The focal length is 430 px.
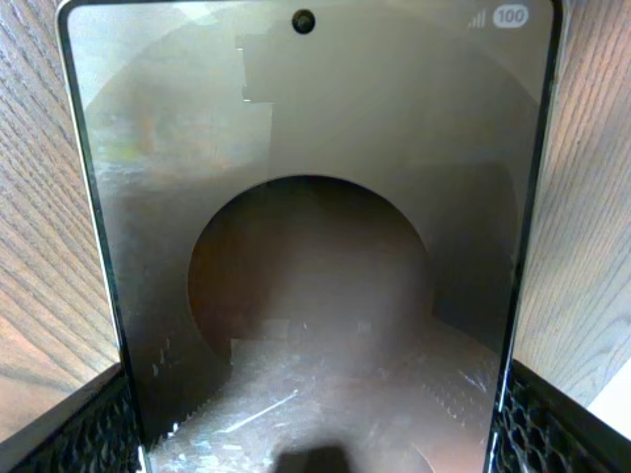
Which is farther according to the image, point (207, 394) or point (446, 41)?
point (207, 394)

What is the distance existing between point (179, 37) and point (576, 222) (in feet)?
0.965

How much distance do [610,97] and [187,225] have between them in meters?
0.222

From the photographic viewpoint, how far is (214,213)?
80 millimetres

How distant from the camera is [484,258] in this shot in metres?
0.078

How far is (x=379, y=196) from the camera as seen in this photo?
0.249 ft

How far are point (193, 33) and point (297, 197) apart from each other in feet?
0.105

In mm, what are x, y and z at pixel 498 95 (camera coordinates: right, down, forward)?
(29, -23, 68)

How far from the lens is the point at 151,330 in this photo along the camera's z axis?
3.43 inches

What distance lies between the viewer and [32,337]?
7.77 inches

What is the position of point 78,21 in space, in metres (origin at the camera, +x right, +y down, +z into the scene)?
(-0.039, -0.036, 0.070)

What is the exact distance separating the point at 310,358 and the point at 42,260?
0.136 m

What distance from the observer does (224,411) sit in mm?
93

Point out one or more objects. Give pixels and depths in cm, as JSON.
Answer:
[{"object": "phone", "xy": [308, 264], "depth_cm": 8.2}]

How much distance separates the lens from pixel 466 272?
8.0 centimetres

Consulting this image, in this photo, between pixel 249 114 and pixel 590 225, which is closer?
pixel 249 114

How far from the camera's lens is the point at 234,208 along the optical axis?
7.9cm

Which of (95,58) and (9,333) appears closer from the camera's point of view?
(95,58)
